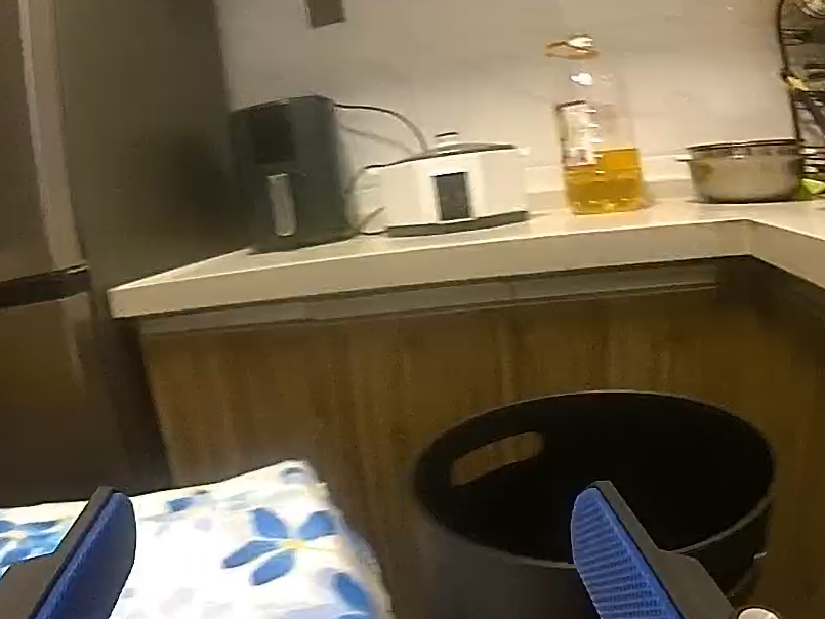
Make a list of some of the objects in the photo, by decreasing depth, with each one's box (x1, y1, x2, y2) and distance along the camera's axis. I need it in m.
- black air fryer: [231, 95, 354, 251]; 1.208 m
- cooking oil bottle: [545, 35, 649, 214]; 1.065 m
- white toaster: [375, 143, 529, 236]; 1.055 m
- metal pot: [686, 140, 803, 203]; 0.951 m

